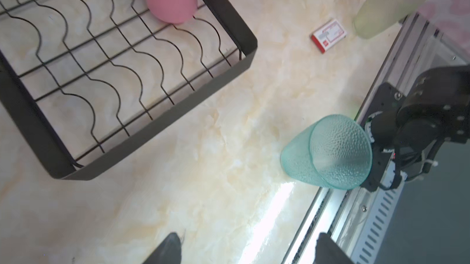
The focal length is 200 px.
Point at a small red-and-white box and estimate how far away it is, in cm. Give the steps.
Pixel: (330, 33)
Edges: (322, 26), (335, 43)
Apparent size = sqrt((335 - 322)^2 + (43 - 26)^2) = 21 px
True size ≈ 4.1 cm
Distance = focal length * true size / apparent size = 200 * 4.1 / 21 = 39.0 cm
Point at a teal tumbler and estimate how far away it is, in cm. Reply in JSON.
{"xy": [311, 159], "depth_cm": 21.2}
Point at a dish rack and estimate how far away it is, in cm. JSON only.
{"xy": [95, 74], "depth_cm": 27.6}
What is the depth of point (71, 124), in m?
0.259
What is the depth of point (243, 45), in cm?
31.7
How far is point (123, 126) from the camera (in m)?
0.269
